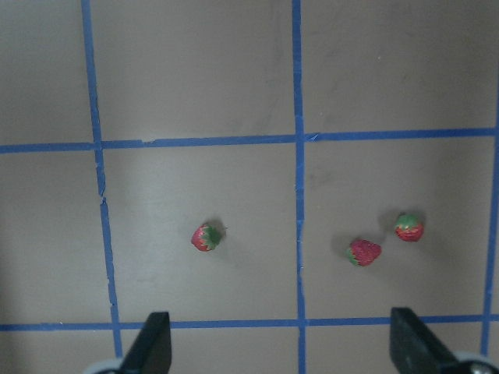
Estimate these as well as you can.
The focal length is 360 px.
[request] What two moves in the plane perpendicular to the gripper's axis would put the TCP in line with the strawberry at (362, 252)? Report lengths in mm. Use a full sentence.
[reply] The alignment correction needed for the strawberry at (362, 252) in the gripper's frame is 117 mm right and 45 mm down.
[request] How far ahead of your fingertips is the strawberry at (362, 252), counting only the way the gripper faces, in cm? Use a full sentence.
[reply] In the pointing direction, the distance still to close between the jaws and the strawberry at (362, 252) is 26.2 cm.
